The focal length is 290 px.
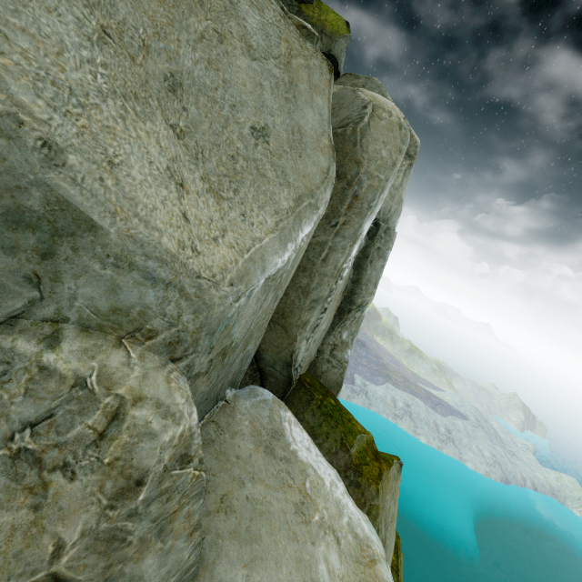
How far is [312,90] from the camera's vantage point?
11.4 ft

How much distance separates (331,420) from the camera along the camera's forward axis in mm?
6551

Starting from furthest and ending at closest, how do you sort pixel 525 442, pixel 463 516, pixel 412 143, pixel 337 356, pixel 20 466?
pixel 525 442, pixel 463 516, pixel 412 143, pixel 337 356, pixel 20 466

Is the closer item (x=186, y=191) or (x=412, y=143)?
(x=186, y=191)

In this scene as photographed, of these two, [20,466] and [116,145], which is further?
[116,145]

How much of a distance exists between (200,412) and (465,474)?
178 ft

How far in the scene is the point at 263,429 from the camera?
11.2 feet

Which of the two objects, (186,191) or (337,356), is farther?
(337,356)

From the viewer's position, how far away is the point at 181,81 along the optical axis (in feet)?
7.19

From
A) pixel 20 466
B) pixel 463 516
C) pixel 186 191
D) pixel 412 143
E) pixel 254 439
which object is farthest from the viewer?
pixel 463 516

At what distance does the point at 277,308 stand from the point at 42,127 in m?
5.03

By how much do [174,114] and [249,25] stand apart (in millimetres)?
1506

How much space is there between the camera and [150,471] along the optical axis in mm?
1394

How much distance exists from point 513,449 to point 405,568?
36.8 metres

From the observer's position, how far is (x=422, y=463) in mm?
41188

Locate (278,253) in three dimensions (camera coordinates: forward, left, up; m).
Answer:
(2.78, 0.12, 0.36)

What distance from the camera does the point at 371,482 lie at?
6.07m

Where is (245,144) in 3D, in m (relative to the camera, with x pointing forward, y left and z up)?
(2.70, 0.43, 1.36)

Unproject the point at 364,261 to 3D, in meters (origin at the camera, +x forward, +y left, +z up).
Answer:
(8.11, -2.04, 0.82)

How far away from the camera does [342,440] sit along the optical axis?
6.26m

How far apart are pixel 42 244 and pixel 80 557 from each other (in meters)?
1.40

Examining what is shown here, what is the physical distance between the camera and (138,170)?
1.69 m

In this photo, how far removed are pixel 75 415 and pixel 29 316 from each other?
54 centimetres
